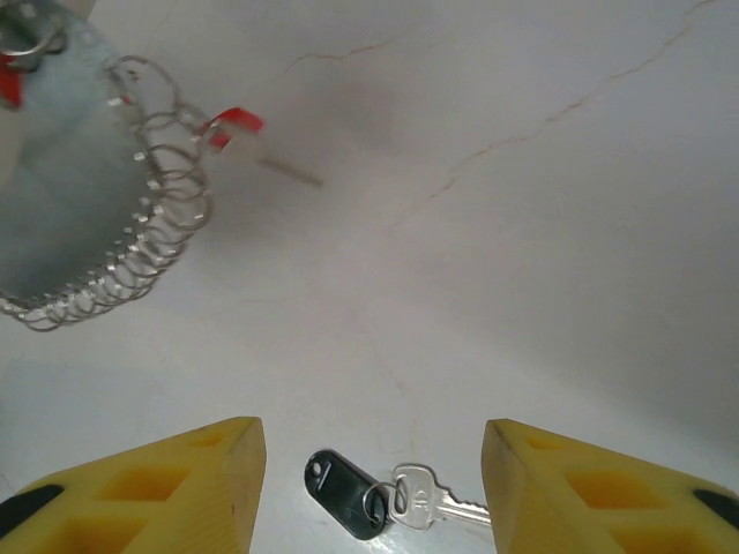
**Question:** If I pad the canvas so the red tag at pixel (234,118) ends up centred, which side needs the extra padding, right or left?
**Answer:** Left.

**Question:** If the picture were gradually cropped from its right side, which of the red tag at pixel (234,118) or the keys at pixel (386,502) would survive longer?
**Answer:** The red tag.

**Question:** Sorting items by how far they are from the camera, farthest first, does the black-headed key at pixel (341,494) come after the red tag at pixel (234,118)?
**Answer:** Yes.

